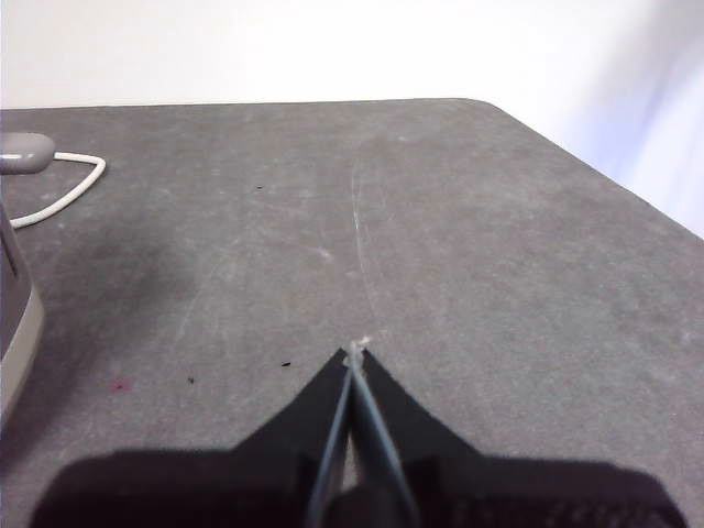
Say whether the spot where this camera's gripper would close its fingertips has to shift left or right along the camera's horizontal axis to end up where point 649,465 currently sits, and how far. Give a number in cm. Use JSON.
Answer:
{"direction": "right", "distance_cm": 14.4}

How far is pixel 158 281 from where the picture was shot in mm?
354

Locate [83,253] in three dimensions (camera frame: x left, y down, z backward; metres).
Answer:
(0.210, -0.007, -0.377)

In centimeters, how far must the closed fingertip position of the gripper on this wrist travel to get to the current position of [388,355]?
17.2

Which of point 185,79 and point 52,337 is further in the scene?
point 185,79

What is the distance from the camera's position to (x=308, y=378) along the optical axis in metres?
0.283

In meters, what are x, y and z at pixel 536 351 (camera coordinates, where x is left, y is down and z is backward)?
(-0.110, 0.056, -0.312)

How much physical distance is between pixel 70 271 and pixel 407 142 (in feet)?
1.319

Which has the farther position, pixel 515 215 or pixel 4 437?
pixel 515 215

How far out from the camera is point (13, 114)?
2.081 ft

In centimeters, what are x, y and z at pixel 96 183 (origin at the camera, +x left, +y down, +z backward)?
(25.5, -7.6, -48.0)

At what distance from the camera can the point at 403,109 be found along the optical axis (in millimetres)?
736

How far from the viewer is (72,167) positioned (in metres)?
0.506

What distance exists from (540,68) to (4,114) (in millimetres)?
758

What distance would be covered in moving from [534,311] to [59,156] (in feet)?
1.616

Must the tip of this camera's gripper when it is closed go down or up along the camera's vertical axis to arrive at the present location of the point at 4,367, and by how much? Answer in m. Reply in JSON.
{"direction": "down", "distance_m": 0.022}

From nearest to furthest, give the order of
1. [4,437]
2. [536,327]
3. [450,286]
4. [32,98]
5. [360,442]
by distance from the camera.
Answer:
1. [360,442]
2. [4,437]
3. [536,327]
4. [450,286]
5. [32,98]

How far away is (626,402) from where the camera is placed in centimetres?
28.1

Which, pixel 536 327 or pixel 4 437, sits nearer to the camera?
pixel 4 437

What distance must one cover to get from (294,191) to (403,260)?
15.3 cm

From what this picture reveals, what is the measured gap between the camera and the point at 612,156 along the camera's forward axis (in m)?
0.839

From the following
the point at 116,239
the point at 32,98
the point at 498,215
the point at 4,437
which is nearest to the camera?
the point at 4,437

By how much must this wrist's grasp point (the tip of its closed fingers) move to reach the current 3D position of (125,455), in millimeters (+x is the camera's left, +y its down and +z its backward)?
(27, -4, 77)

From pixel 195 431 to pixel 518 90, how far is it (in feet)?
2.403

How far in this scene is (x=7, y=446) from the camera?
0.238m

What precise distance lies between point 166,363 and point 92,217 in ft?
0.672

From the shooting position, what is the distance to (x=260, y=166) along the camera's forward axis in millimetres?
533
